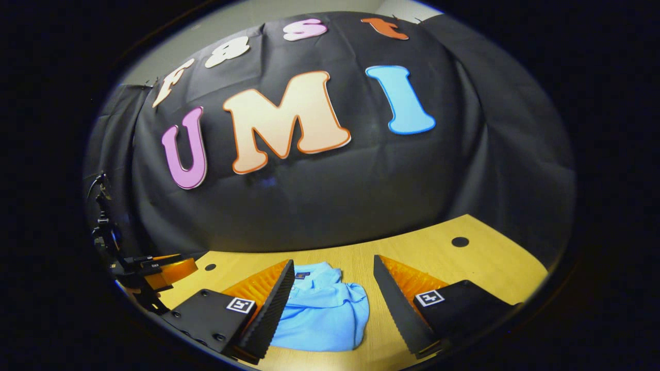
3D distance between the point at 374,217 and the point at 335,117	35.2 centimetres
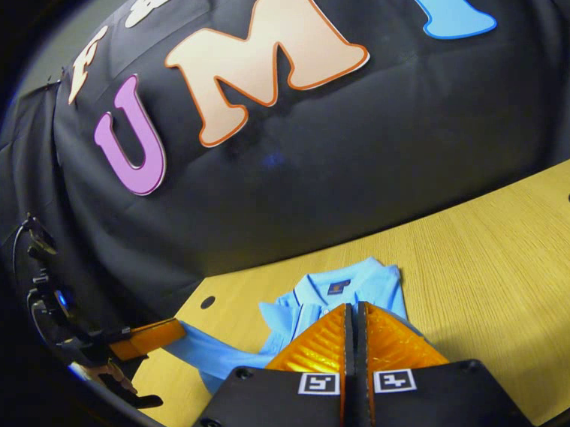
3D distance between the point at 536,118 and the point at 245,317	75.7 centimetres
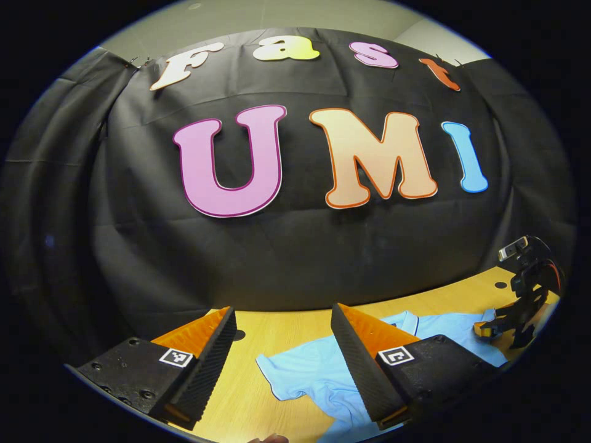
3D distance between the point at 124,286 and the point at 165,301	17.7 centimetres
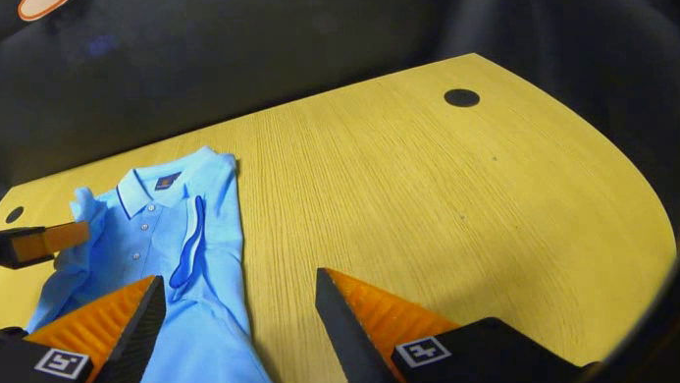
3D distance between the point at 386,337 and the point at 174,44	48.4 centimetres
